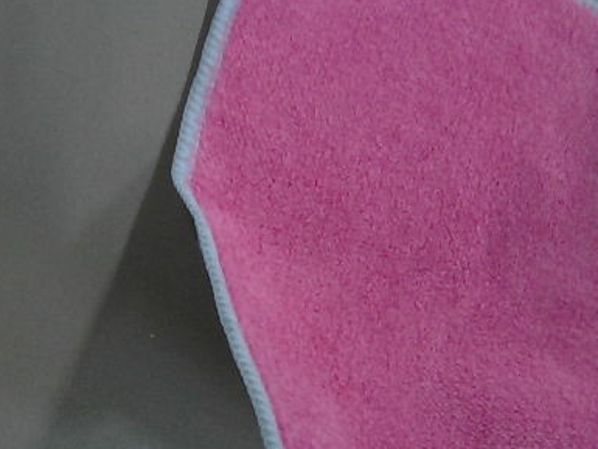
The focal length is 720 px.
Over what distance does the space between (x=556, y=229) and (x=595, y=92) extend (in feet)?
0.182

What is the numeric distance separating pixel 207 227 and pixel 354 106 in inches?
2.58

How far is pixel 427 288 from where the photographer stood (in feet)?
0.833

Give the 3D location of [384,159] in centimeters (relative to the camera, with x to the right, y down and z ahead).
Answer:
(2.9, -2.2, 24.6)

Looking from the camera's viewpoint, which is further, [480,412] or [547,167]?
[547,167]

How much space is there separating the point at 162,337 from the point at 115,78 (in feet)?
0.257

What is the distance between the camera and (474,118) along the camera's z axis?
0.262 metres

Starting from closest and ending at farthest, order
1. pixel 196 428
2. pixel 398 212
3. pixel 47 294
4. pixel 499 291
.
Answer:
pixel 47 294
pixel 196 428
pixel 398 212
pixel 499 291

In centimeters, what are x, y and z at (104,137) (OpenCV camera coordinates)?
(-5.7, -2.5, 20.7)

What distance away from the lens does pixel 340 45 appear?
0.238 metres

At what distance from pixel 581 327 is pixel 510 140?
0.261ft

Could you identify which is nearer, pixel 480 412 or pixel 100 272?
pixel 100 272

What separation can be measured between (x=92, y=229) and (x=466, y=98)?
13.8 cm

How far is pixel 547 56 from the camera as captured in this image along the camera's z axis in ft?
0.905

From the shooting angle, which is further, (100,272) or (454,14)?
(454,14)

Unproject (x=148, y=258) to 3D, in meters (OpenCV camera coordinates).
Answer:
(-0.045, 0.010, 0.213)

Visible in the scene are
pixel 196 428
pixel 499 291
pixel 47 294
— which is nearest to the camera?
pixel 47 294

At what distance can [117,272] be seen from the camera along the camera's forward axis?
0.210 metres

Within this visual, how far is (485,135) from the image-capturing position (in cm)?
26.4

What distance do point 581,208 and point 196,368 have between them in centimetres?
16.4

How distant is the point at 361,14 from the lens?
9.50 inches

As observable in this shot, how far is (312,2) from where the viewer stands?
23.4cm

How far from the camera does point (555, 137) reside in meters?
0.279
